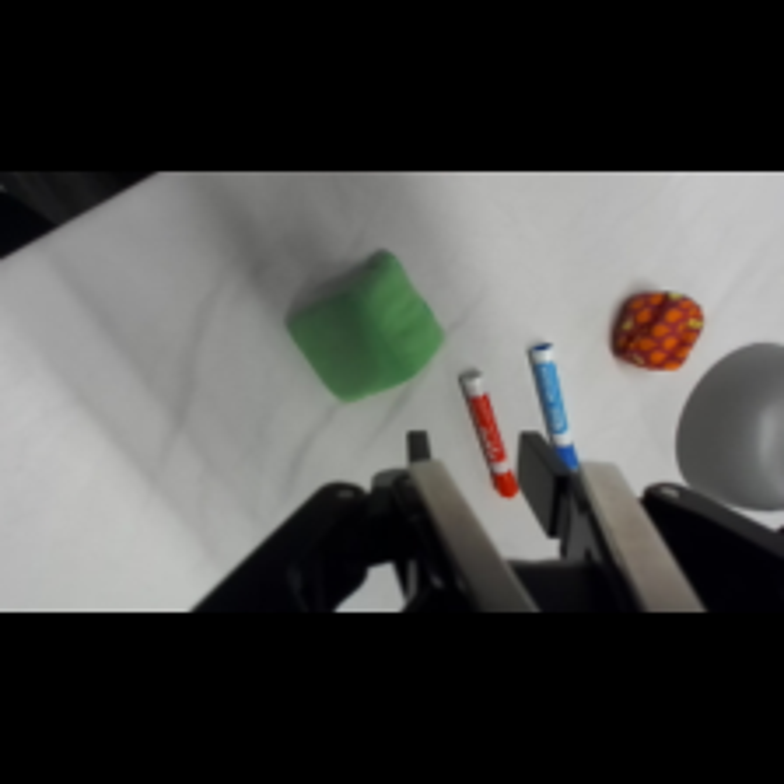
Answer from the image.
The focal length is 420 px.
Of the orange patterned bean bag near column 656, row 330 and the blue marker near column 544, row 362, the blue marker is less tall.
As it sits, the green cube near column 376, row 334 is 43 millimeters tall.
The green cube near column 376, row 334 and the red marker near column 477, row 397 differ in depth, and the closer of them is the green cube.
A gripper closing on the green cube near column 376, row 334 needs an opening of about 96 millimeters.
